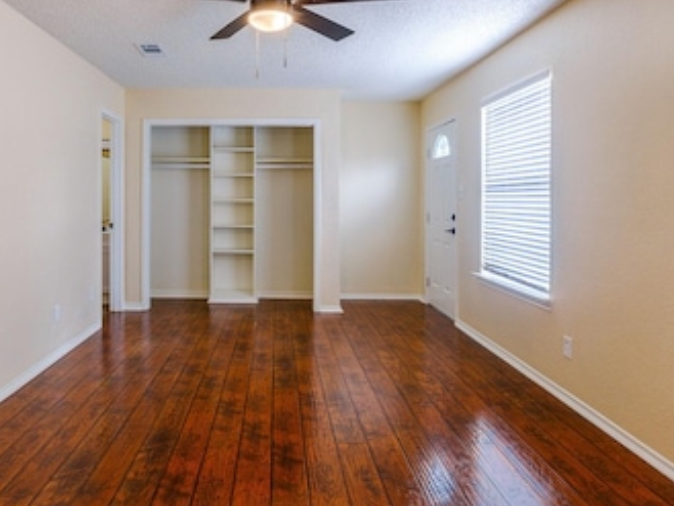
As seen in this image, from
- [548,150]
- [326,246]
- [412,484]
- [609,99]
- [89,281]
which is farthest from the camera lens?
[326,246]

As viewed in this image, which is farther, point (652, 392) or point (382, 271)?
point (382, 271)

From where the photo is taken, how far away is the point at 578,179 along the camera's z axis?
3.08m

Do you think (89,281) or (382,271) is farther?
(382,271)

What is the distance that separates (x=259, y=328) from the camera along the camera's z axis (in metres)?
4.77

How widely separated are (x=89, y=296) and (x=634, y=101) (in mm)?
4223

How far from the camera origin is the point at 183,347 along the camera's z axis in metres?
4.06

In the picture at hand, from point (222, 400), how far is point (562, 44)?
3053mm

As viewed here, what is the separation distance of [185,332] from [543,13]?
150 inches

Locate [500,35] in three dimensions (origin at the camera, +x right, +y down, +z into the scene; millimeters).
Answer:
(1168, -1623, 3618)

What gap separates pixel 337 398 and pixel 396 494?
1011mm

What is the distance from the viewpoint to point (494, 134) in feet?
13.9

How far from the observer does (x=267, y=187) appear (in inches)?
233

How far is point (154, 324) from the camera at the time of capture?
473cm

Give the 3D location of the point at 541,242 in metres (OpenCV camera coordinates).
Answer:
(1.35, -0.11, 3.59)

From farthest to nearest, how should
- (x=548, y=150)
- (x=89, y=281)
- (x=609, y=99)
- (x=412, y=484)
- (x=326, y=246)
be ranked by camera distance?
1. (x=326, y=246)
2. (x=89, y=281)
3. (x=548, y=150)
4. (x=609, y=99)
5. (x=412, y=484)

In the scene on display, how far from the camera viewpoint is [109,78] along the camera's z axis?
4388 millimetres

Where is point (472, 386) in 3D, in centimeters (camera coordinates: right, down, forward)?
(85, 85, 354)

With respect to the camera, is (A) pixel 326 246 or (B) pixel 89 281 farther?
(A) pixel 326 246

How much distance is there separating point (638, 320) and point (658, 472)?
664mm

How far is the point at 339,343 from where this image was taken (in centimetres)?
440

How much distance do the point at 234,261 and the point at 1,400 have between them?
132 inches

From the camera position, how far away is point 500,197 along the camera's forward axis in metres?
4.20
